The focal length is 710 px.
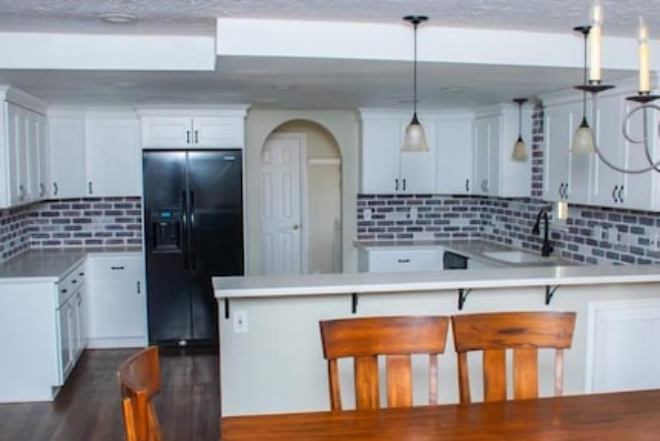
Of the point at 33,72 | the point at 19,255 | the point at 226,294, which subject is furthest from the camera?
the point at 19,255

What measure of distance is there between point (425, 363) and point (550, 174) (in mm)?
2221

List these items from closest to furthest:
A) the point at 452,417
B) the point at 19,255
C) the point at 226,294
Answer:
the point at 452,417 → the point at 226,294 → the point at 19,255

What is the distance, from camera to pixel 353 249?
7130mm

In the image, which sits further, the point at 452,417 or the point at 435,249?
the point at 435,249

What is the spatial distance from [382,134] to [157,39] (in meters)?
3.17

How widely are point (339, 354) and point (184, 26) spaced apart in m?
2.03

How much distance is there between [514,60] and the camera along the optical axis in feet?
12.4

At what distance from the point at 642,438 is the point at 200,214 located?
4783mm

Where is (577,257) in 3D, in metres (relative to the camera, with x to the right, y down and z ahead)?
(1.89, 0.28, 5.28)

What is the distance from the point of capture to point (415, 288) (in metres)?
3.64

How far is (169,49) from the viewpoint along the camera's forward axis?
4.04 m

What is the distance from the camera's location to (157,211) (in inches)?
249

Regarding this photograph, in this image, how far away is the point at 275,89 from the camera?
17.3 feet

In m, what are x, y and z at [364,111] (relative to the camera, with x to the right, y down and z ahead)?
(0.33, -1.04, 6.75)

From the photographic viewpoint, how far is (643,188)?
4.14m

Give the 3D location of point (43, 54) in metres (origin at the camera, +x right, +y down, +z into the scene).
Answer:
(-1.57, -0.91, 3.99)

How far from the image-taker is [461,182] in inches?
267

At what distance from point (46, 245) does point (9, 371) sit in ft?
6.17

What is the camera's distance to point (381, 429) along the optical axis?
2244 millimetres

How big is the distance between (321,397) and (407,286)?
2.39 ft

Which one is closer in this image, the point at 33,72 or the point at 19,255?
the point at 33,72
